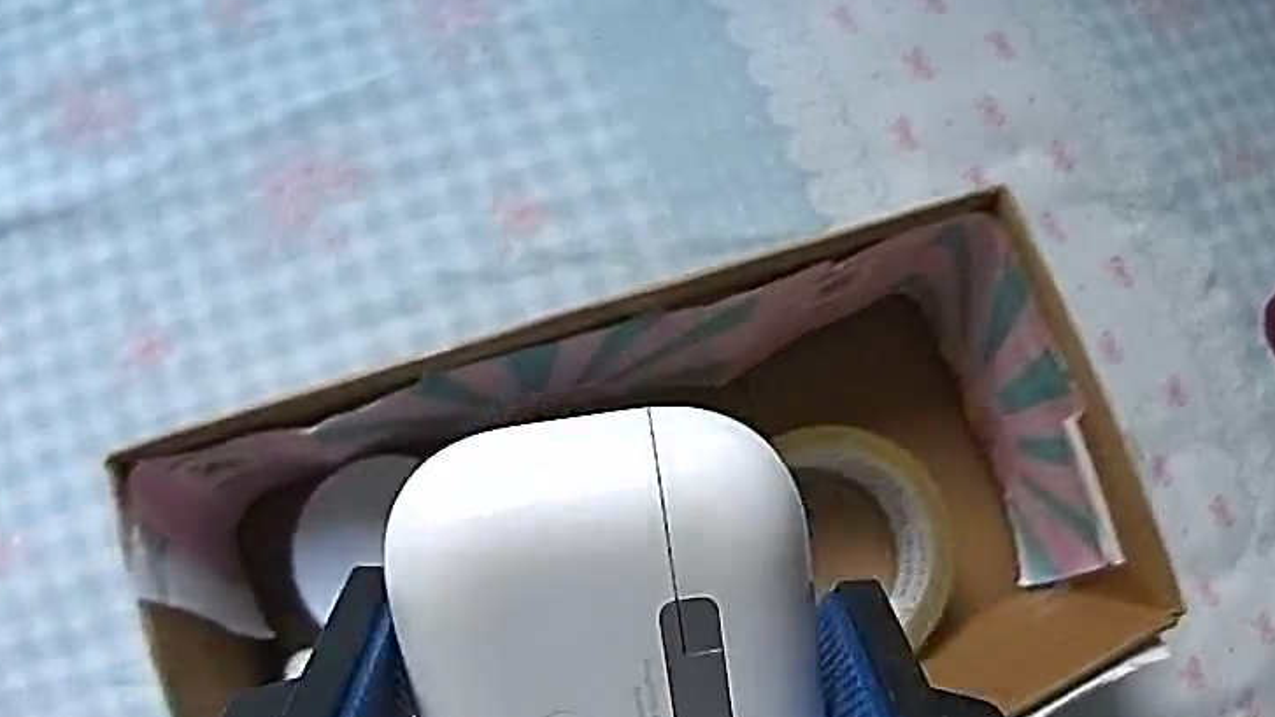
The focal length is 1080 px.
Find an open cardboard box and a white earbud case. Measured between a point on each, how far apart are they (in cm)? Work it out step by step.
Open cardboard box: pixel (1072, 416), depth ≈ 35.4 cm
White earbud case: pixel (604, 654), depth ≈ 9.5 cm
Offset in the image plane ≈ 16.0 cm
Depth offset = 35.4 - 9.5 = 25.9 cm
Straight-line distance = sqrt(offset in the image plane^2 + depth offset^2) = sqrt(16.0^2 + 25.9^2) = 30.4 cm
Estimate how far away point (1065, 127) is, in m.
0.479
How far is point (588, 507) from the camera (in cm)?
9.6
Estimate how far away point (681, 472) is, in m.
0.098
